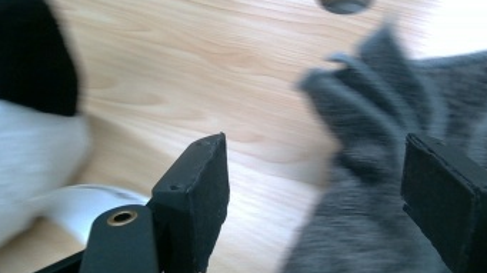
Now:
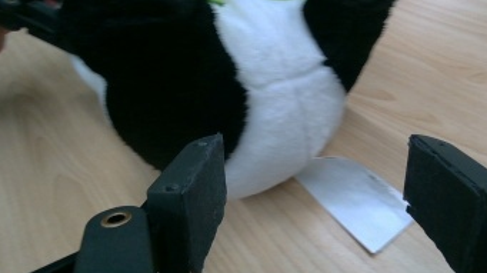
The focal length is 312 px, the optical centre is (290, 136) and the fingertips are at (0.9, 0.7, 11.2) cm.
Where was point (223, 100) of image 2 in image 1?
out of view
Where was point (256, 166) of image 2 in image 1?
out of view
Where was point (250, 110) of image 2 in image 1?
out of view
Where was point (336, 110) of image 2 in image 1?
[44, 140]
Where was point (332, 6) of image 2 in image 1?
out of view
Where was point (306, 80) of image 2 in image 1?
out of view
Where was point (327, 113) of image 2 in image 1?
[24, 149]
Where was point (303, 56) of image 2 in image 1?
out of view
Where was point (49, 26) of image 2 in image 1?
out of view
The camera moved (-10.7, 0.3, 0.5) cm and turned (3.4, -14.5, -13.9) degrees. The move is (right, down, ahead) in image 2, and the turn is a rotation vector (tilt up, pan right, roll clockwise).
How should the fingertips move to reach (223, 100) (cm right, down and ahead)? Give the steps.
Match in image 1: out of view, so can't triangulate
Estimated depth ≈ 13.6 cm
Right of the camera = (x - centre x) × depth / focal length = (223 - 290) × 13.6 / 312 = -2.9 cm
Down from the camera = (y - centre y) × depth / focal length = (100 - 136) × 13.6 / 312 = -1.6 cm
From the fingertips = (right, down, depth) - fingertips = (-2.9, -1.6, 13.6) - (0.9, 0.7, 11.2) = (-3.8, -2.3, 2.4) cm
Between the fingers? no
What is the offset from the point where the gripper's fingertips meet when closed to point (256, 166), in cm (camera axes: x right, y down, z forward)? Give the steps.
Match in image 1: out of view, so can't triangulate
Estimated depth ≈ 15.7 cm
Right of the camera = (x - centre x) × depth / focal length = (256 - 290) × 15.7 / 312 = -1.7 cm
Down from the camera = (y - centre y) × depth / focal length = (166 - 136) × 15.7 / 312 = 1.5 cm
From the fingertips = (right, down, depth) - fingertips = (-1.7, 1.5, 15.7) - (0.9, 0.7, 11.2) = (-2.6, 0.8, 4.5) cm
Between the fingers? no
